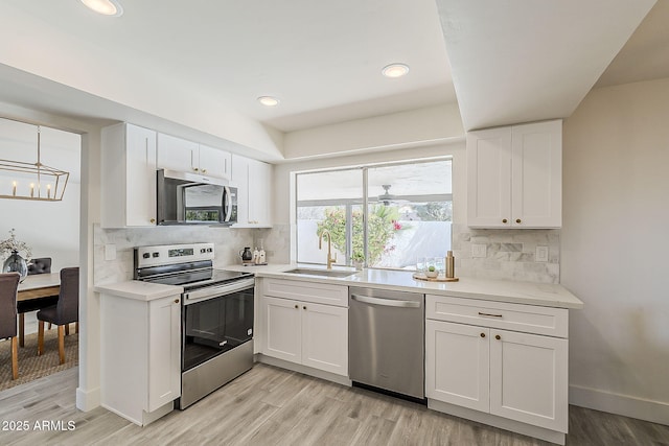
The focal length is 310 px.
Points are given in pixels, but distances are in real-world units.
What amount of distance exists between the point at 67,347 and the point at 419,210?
418cm

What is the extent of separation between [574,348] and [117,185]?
12.0 ft

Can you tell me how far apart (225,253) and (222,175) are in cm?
93

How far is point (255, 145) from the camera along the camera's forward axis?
10.0ft

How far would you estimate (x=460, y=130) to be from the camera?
8.57 feet

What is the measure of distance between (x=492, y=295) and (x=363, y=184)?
1.80 meters

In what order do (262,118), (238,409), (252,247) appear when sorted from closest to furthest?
(238,409)
(262,118)
(252,247)

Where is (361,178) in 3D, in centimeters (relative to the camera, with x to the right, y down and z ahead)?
(30, -50, 345)

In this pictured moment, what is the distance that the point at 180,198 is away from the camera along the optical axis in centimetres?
251

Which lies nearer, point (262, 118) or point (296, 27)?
point (296, 27)

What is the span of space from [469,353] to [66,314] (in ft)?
12.4

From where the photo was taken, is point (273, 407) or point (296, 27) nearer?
point (296, 27)

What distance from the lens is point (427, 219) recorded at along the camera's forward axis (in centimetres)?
306

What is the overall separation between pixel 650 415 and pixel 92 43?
4.36m

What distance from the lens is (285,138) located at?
3482 millimetres

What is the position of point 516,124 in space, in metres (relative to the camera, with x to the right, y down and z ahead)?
(1.36, -0.73, 2.29)

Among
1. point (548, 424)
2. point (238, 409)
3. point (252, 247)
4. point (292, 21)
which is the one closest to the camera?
point (292, 21)

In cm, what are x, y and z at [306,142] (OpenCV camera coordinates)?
(-30, -88, 336)

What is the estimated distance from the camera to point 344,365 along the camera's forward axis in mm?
2592

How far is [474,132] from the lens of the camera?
2.44 m

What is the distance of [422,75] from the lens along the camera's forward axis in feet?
7.14

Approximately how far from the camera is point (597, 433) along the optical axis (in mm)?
2021

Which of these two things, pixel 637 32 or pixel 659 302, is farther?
pixel 659 302
